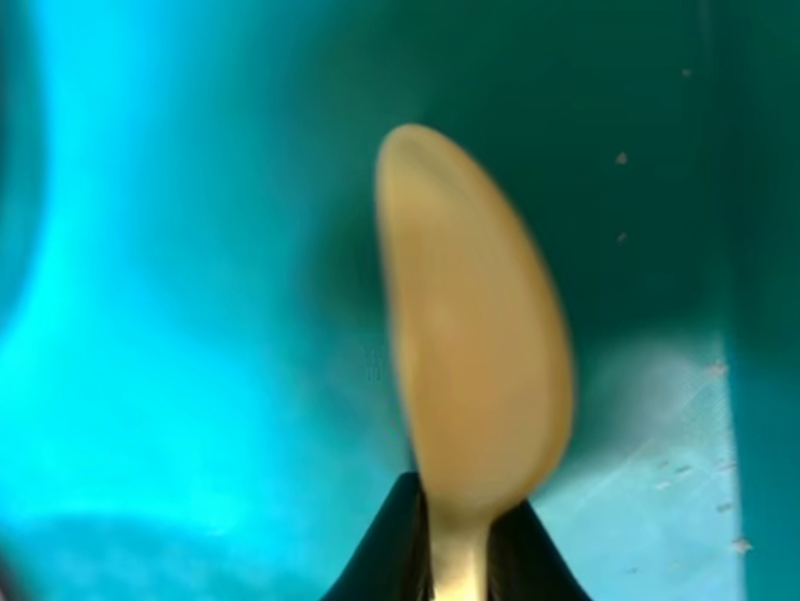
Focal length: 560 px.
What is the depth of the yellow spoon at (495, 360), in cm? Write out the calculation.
Real size ≈ 2.8 cm
Opposite edges: (396, 376), (568, 350)
Size in pixels = √((568 − 396)² + (376 − 350)²) = 174 px
Depth = focal length × real size / size in pixels = 560 × 2.8 / 174 = 9.0 cm
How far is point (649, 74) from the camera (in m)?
0.068
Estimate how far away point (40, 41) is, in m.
0.081
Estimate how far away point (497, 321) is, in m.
0.082
